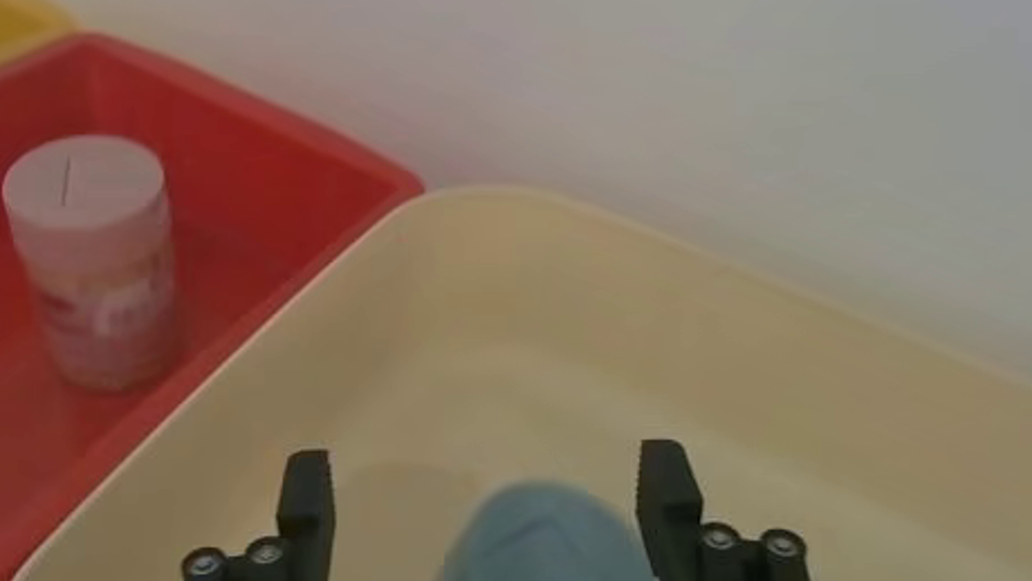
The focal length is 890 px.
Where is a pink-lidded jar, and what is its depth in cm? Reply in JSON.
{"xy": [88, 205], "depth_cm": 28.0}
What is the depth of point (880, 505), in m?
0.326
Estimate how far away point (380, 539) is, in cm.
30.0
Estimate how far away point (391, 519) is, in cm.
30.6
